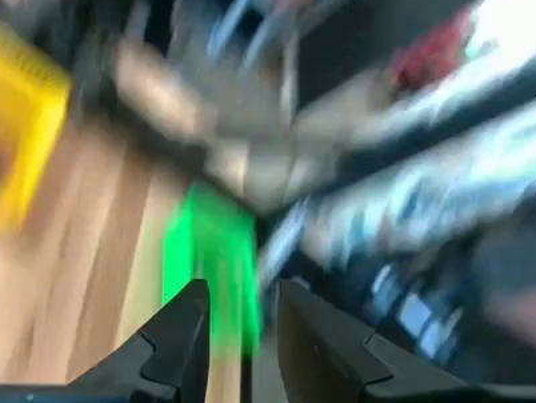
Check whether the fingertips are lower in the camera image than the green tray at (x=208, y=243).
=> yes
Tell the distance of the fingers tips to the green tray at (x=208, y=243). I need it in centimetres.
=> 42.5 centimeters
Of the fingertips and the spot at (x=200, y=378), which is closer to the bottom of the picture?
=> the spot at (x=200, y=378)
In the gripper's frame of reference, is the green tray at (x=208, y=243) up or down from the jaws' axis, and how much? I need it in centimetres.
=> down: 14.7 centimeters
